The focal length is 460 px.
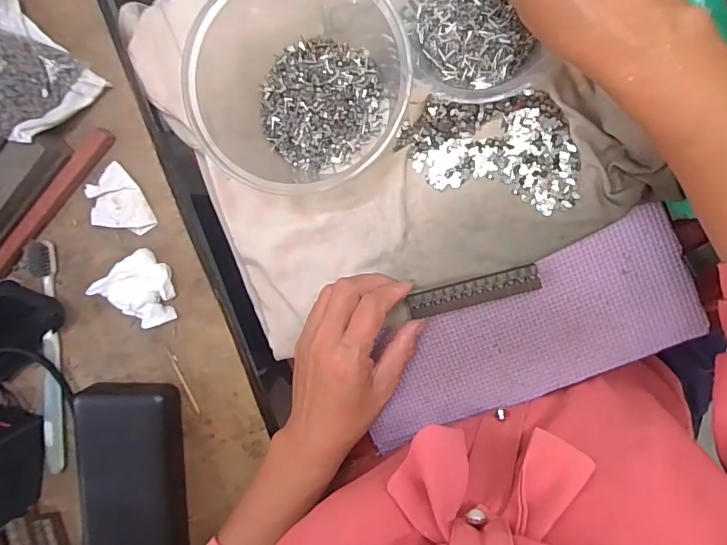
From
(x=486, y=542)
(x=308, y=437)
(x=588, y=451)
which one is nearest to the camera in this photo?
(x=486, y=542)

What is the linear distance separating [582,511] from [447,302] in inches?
6.22

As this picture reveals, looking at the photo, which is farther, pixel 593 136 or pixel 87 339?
pixel 87 339

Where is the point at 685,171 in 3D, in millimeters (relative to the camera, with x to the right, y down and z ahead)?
(168, -53, 233)

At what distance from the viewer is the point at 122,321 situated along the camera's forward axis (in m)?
0.366

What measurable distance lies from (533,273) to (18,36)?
1.335 ft

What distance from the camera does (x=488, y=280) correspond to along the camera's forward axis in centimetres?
33.9

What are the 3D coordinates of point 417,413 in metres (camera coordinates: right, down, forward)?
(0.044, 0.112, 0.370)

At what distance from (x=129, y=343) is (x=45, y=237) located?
10.5cm

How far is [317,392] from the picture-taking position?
12.09 inches

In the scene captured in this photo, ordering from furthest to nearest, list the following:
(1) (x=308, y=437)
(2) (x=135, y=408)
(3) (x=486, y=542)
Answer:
(2) (x=135, y=408)
(1) (x=308, y=437)
(3) (x=486, y=542)

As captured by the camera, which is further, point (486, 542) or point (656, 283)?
point (656, 283)

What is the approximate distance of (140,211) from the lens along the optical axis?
13.85 inches

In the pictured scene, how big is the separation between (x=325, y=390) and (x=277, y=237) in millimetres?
128

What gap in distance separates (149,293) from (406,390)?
207 mm

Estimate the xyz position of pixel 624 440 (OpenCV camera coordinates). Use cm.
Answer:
(15.6, 9.9, 27.0)

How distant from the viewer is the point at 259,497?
328 mm

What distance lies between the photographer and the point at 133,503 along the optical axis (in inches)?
14.33

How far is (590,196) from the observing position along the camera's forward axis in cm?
32.4

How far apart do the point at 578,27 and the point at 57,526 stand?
1.673 ft

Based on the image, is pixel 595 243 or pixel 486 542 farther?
pixel 595 243

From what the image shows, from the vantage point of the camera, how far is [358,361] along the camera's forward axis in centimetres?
29.2

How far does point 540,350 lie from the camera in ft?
1.152
